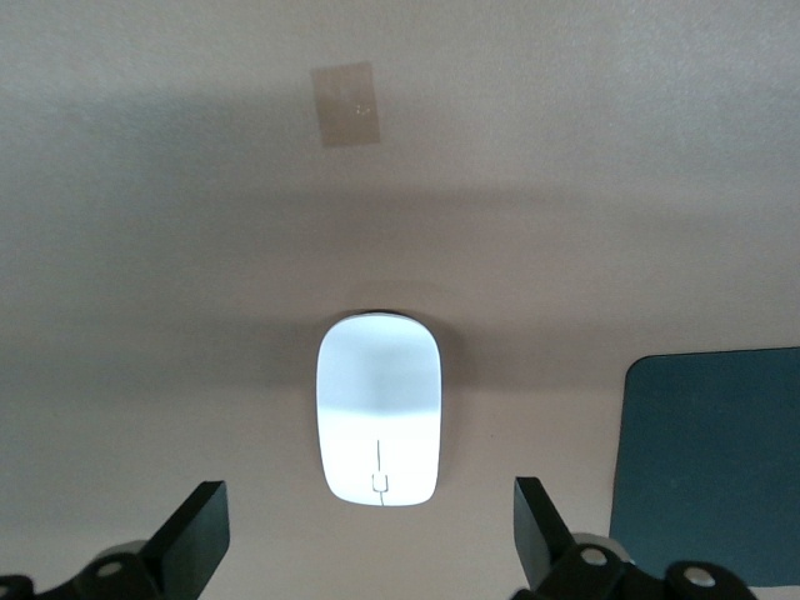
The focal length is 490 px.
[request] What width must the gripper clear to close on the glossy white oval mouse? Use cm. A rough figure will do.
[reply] 6 cm
